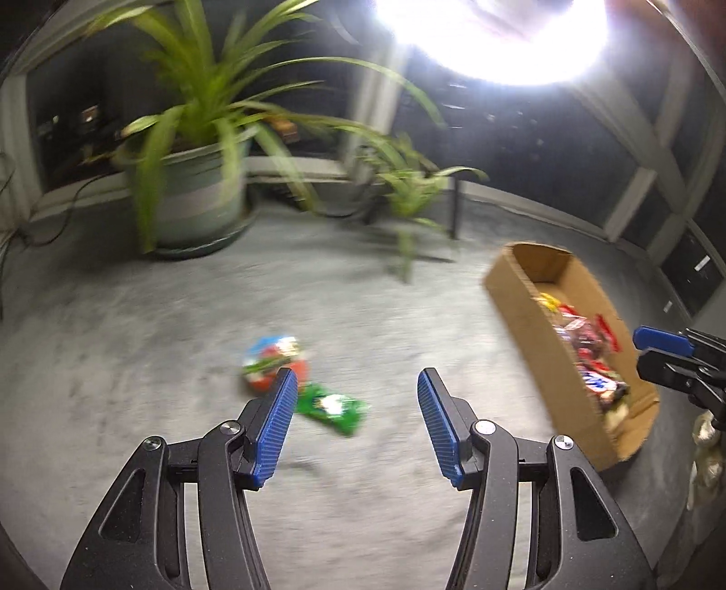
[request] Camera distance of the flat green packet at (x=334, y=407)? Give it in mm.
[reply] 185 millimetres
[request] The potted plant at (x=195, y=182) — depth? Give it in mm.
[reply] 198 millimetres
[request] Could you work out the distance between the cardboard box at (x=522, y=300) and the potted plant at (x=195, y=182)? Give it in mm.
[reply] 325 millimetres
